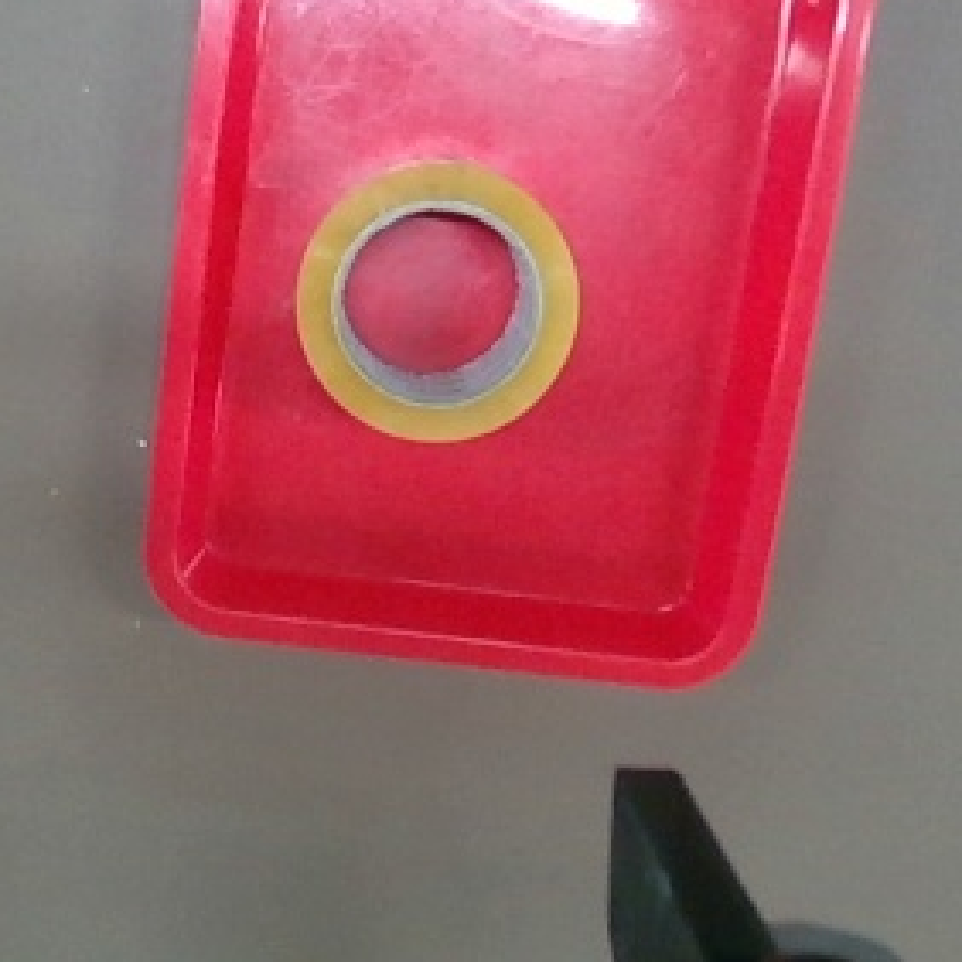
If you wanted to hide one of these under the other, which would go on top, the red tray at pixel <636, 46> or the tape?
the red tray
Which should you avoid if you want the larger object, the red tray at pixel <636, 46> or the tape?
the tape
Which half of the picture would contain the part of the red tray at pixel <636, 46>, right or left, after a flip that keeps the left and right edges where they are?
right
